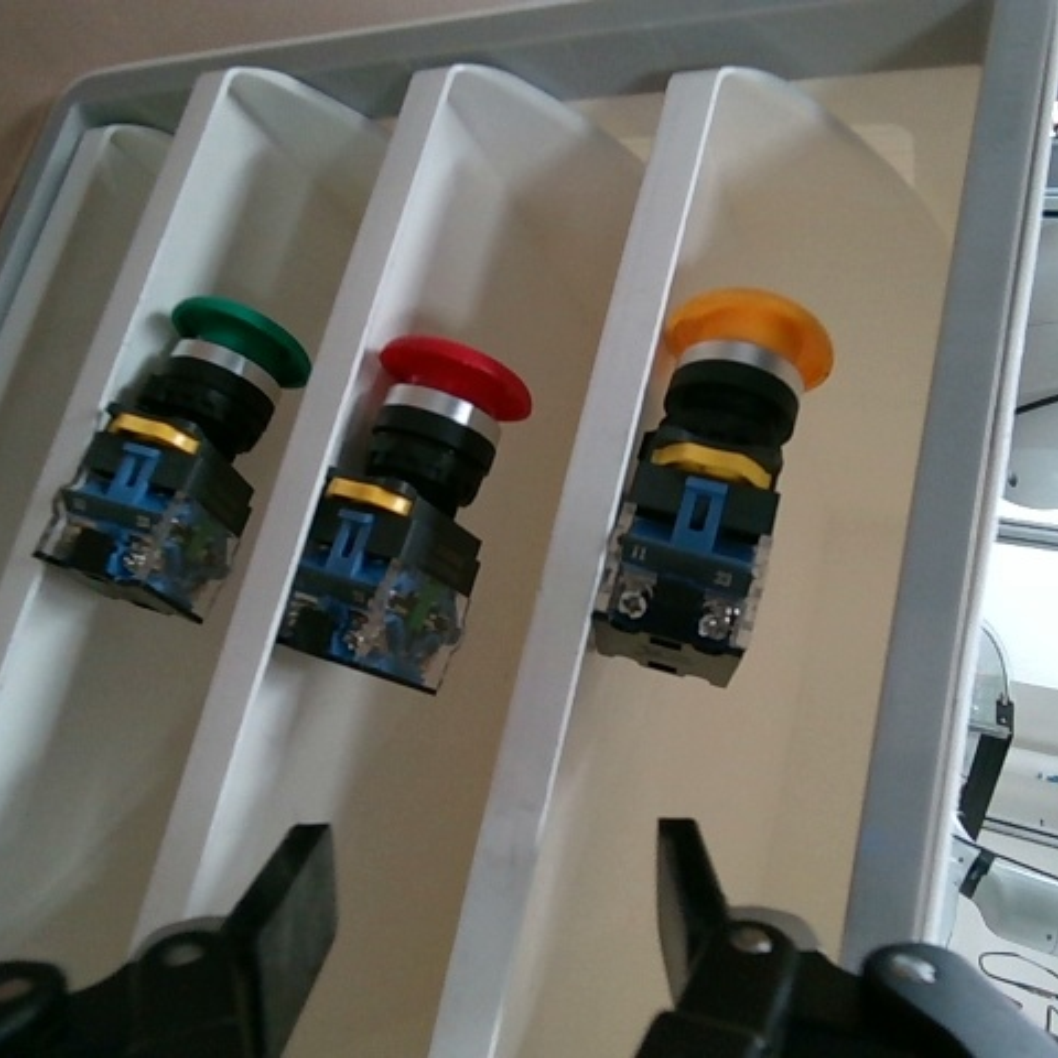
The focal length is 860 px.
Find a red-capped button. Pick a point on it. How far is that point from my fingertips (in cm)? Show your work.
Where the fingertips would meet: at (497, 861), depth ≈ 16.4 cm
Red-capped button: at (428, 362), depth ≈ 19.2 cm
Ahead = object depth - fingertip depth = 19.2 - 16.4 = 2.8 cm
Right of the fingertips ≈ -1.7 cm
Down from the fingertips ≈ -10.2 cm
Total distance = sqrt(ahead^2 + right^2 + down^2) = sqrt(2.8^2 + (-1.7)^2 + (-10.2)^2) = 10.7 cm
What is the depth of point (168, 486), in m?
0.199
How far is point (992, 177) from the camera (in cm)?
14.6
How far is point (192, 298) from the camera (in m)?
0.216
